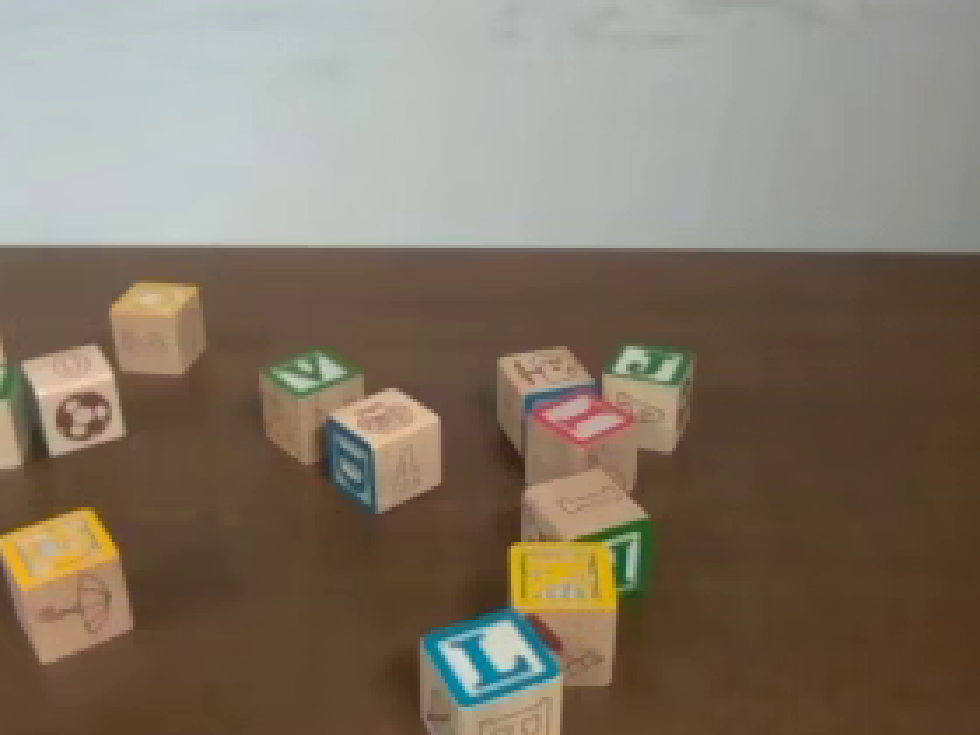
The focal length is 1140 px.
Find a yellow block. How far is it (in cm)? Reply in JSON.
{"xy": [61, 547], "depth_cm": 34.7}
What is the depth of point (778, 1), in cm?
55.6
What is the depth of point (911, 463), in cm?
43.3
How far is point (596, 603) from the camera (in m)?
0.324
